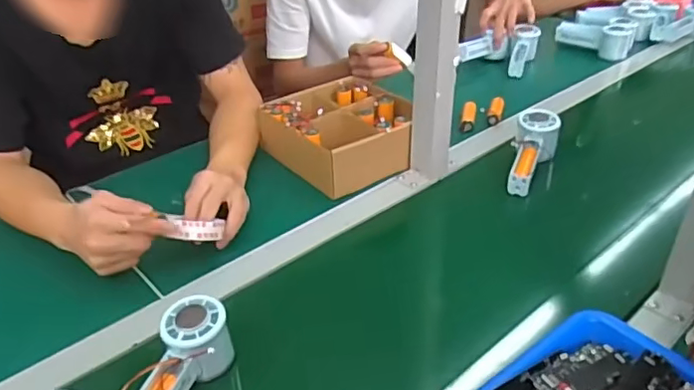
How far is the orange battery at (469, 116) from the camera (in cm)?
94.0
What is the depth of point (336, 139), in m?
0.80
